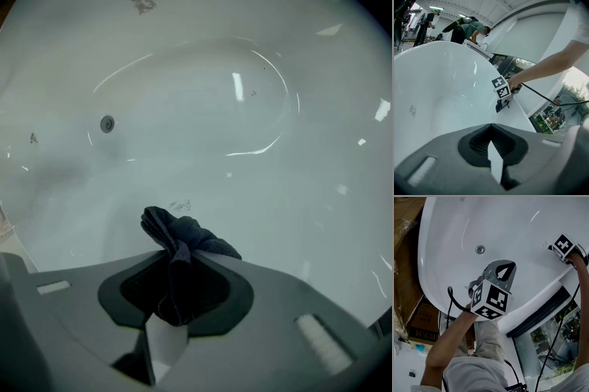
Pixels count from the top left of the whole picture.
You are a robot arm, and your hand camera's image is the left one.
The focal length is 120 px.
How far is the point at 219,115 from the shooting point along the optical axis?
1.059ft

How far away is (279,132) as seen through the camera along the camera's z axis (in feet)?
0.99

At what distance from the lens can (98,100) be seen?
269mm

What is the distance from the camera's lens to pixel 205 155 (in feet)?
1.18

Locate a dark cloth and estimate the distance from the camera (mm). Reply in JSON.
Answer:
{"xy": [185, 234], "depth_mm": 115}

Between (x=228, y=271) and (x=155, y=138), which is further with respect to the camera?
(x=155, y=138)

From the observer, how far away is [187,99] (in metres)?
0.31

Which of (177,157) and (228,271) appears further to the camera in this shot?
(177,157)

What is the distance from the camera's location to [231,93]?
29.3cm

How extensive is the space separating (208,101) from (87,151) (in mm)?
484

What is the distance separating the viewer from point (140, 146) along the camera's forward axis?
369mm

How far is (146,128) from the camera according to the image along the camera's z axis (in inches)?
13.65

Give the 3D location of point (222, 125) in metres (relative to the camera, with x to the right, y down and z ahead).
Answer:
(0.088, -0.223, 0.332)

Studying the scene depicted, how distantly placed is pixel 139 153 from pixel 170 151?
4.65 inches

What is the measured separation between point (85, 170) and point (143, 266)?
1.564ft

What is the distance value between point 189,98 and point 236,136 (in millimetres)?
194

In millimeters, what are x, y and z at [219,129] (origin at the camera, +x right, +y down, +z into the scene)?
(81, -211, 337)
